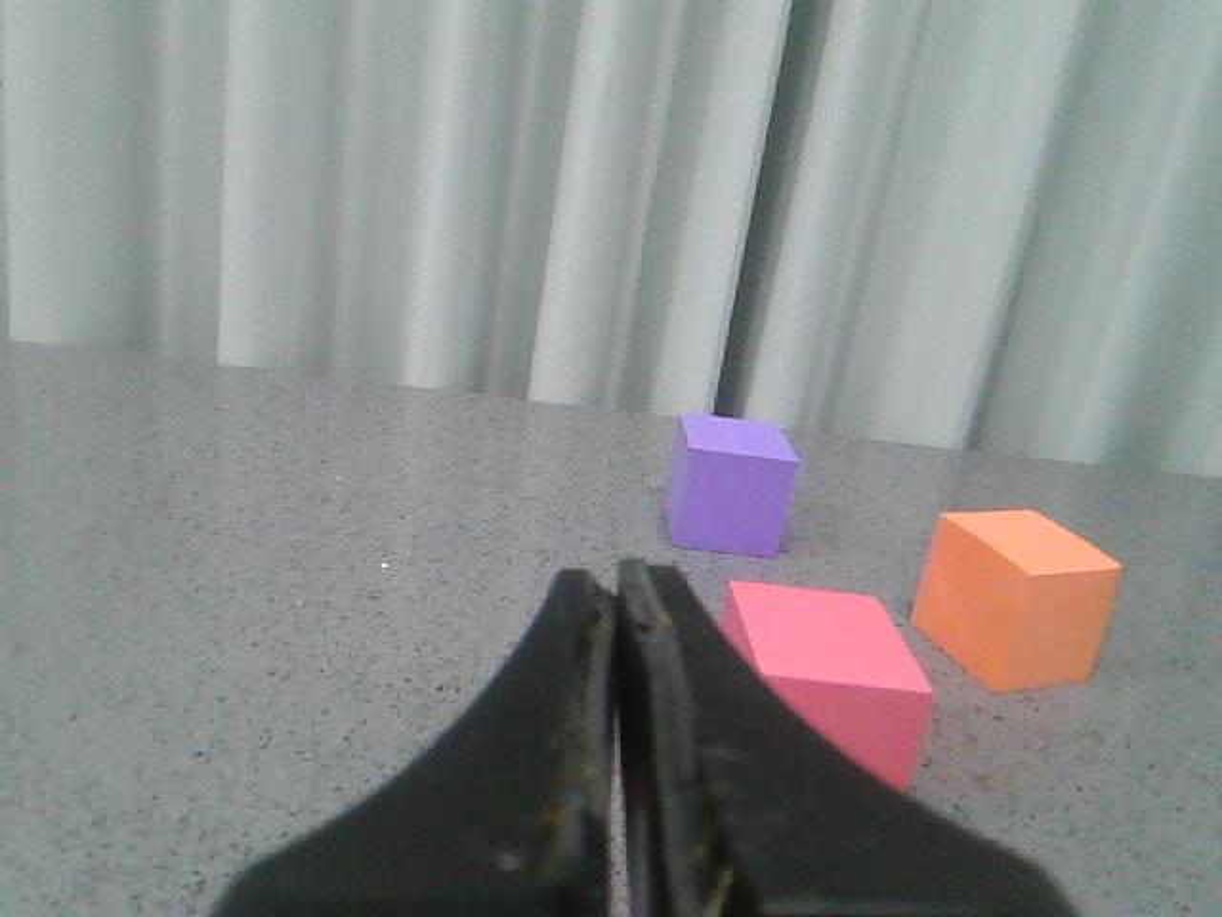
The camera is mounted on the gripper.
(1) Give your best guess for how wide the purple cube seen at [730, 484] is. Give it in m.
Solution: 0.069
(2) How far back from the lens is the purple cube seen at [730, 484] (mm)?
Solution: 509
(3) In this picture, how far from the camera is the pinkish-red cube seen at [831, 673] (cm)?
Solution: 31.3
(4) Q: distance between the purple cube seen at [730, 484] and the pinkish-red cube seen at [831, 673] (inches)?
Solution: 8.0
